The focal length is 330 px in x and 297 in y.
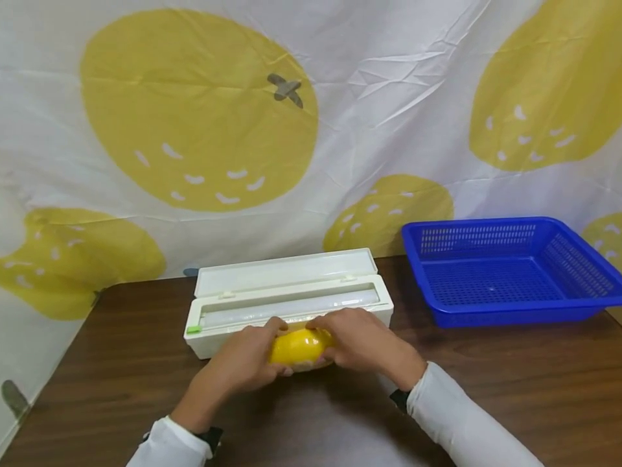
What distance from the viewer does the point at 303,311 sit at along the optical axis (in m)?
0.564

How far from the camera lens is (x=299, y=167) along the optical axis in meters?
0.566

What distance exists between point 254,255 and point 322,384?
1.064 feet

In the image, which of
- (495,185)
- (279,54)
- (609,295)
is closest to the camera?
(279,54)

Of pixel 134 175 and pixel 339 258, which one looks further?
pixel 339 258

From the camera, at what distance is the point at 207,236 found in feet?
2.168

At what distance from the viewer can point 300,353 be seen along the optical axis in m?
0.501

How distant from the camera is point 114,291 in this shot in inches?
29.92

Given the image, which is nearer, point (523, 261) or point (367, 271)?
point (367, 271)

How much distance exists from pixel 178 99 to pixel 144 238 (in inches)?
12.05

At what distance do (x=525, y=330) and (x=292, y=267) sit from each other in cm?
44.9

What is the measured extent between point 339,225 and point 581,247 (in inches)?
18.78

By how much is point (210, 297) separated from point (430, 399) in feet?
1.298

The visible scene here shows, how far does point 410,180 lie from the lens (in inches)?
25.21

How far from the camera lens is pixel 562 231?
64.9 cm

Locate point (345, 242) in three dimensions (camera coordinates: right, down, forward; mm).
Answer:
(77, 22, 734)

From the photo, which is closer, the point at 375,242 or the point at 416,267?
the point at 416,267

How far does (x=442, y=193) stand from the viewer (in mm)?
669

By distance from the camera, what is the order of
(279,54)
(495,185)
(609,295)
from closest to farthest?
(279,54), (609,295), (495,185)

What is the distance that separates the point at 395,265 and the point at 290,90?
1.575ft

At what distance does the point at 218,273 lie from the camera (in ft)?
2.126

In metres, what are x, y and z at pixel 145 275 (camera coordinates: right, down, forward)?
(-0.355, 0.101, 0.752)

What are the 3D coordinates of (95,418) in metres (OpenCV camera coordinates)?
(-0.316, 0.303, 0.521)
